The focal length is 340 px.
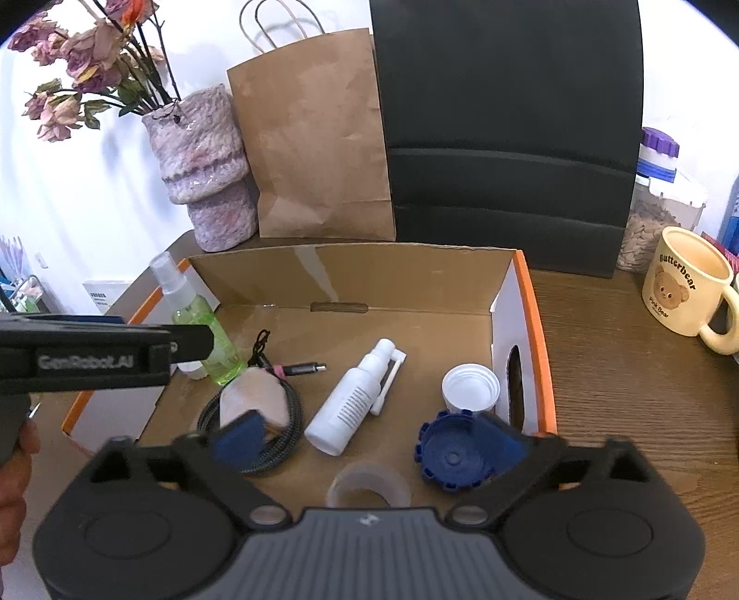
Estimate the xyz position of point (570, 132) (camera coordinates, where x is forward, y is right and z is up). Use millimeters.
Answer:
(234, 181, 183)

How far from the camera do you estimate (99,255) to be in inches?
30.46

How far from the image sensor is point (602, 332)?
0.267m

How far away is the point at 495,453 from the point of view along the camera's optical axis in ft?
0.348

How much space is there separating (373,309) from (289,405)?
127 mm

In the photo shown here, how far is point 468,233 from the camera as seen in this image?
1.126 ft

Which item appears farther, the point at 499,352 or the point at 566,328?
the point at 566,328

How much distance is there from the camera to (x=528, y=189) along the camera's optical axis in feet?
0.947

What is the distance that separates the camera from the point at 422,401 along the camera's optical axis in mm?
250

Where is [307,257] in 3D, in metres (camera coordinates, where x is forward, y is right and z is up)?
(0.302, -0.057, 0.069)

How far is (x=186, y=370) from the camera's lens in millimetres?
284

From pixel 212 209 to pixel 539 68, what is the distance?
438mm

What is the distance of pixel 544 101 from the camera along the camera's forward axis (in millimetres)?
224

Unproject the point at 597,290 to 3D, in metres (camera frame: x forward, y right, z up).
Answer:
(0.305, 0.240, 0.045)

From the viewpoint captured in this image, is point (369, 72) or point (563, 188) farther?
point (369, 72)

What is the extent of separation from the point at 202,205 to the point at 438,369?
0.389 meters

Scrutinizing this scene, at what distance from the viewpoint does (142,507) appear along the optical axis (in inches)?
1.94

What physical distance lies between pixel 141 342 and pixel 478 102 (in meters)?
0.313

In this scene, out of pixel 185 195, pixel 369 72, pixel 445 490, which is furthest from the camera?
pixel 185 195

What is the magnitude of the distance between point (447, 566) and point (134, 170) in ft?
2.603

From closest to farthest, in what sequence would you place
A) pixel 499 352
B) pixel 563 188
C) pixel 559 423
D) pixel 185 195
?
pixel 559 423, pixel 499 352, pixel 563 188, pixel 185 195

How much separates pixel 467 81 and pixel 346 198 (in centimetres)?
20.6

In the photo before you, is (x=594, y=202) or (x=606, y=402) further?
(x=594, y=202)
